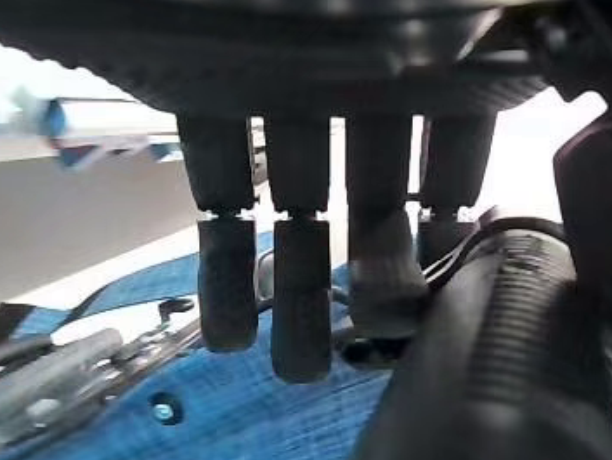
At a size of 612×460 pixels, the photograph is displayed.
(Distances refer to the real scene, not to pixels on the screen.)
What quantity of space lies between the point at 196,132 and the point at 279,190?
0.02 meters

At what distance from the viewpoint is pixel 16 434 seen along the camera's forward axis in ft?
0.75

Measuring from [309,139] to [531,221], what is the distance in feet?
0.16

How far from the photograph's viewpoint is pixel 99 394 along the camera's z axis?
0.23 m

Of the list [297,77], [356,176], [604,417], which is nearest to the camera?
[604,417]

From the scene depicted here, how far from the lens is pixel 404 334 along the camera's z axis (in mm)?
101

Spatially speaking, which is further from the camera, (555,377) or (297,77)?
(297,77)

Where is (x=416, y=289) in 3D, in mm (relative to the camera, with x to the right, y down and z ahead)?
(22, 12, 102)

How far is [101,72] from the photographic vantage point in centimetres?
7.4

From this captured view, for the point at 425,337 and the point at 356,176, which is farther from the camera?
the point at 356,176

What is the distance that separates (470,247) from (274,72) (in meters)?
0.06

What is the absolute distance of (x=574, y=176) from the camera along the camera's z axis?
6.7 centimetres

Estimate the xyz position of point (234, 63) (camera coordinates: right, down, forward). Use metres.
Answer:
(-0.009, -0.020, 0.070)

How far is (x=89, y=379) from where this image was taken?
0.23m

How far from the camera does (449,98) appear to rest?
8.9cm

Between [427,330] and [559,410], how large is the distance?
0.03m

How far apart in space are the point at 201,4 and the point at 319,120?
4.4 cm

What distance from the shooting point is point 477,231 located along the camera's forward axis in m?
0.12

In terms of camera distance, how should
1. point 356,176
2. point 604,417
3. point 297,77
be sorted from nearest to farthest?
1. point 604,417
2. point 297,77
3. point 356,176

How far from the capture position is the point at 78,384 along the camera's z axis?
22.7 centimetres

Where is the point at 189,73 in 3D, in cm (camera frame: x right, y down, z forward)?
(-1.5, -2.0, 7.4)

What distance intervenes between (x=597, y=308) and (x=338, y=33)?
0.167 ft
